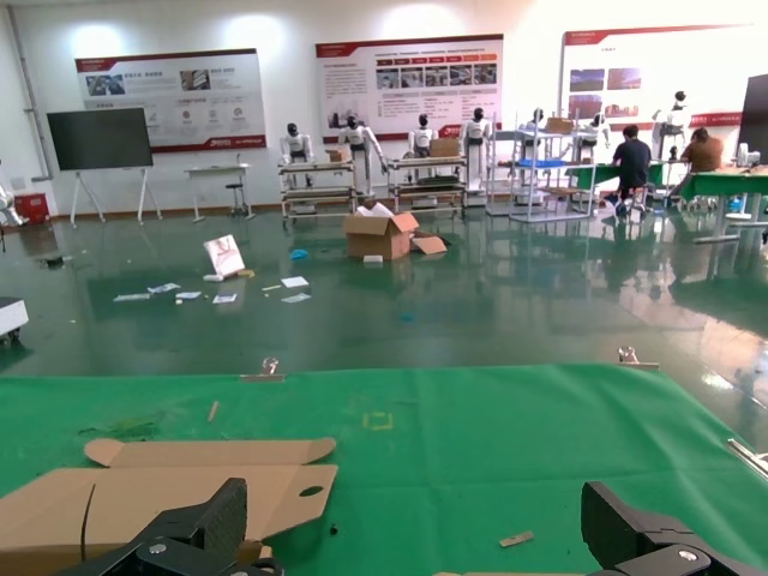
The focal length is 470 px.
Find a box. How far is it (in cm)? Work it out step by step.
Location: (382, 237)
Endpoints: (347, 238), (410, 235)
Span in pixels = sqrt((410 - 347)^2 + (238 - 235)^2) = 63 px
Actual span: about 59.8 cm
Distance from the camera = focal length * actual span / span in pixels = 470 * 59.8 / 63 = 446.1 cm
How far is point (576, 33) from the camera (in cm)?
646.4
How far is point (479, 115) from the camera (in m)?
7.049
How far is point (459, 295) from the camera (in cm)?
381.2
